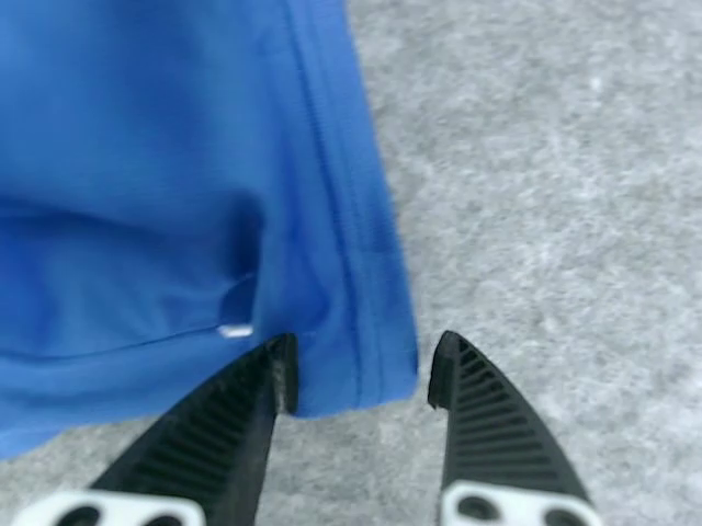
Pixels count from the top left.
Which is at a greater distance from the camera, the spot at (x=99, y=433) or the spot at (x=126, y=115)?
The spot at (x=99, y=433).
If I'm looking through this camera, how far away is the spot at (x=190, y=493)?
80 mm.
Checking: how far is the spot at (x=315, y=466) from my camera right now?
157 mm.
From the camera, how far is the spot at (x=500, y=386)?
103 mm.
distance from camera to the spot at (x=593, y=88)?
133 mm.
